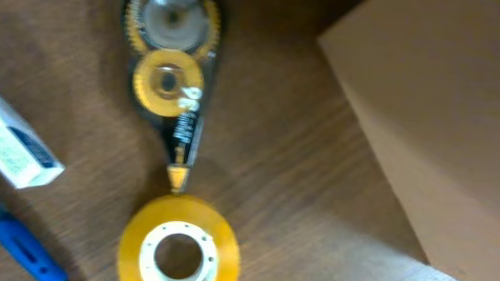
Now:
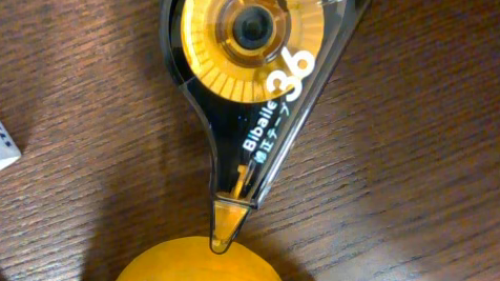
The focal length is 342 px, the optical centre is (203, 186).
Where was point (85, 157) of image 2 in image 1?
[98, 163]
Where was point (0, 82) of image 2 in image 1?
[48, 132]
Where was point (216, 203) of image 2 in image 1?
[168, 168]
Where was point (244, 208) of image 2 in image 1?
[184, 168]
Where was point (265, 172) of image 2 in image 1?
[192, 146]
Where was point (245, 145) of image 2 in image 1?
[177, 136]
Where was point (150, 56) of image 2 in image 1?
[123, 105]
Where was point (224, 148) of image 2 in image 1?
[167, 140]
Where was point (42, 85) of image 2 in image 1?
[70, 130]
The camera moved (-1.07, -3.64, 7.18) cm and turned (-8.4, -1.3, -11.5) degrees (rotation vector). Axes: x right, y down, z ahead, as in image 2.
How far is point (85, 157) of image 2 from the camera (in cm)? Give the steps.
In image 1: (98, 163)
Lens distortion: small
With the camera's turn undone = (98, 163) rotated by (8.4, 1.3, 11.5) degrees = (116, 92)
Parallax in y = 92 - 157 = -65 px
Pixels from centre = 92 - 186 = -94 px
Depth = (focal length * move down - pixels from centre * move ahead) / parallax = (342 * (-3.64) - (-94) * 7.18) / (-65) = (-1244.88 - (-674.92)) / (-65) = -569.96 / (-65) = 8.8 cm
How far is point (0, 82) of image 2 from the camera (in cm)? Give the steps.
In image 1: (48, 132)
Lens distortion: small
With the camera's turn undone = (48, 132) rotated by (8.4, 1.3, 11.5) degrees = (70, 50)
Parallax in x = 70 - 0 = 70 px
Pixels from centre = 70 - 203 = -133 px
Depth = (focal length * move right - pixels from centre * move ahead) / parallax = (342 * (-1.07) - (-133) * 7.18) / 70 = (-365.94 - (-954.94)) / 70 = 589 / 70 = 8.4 cm
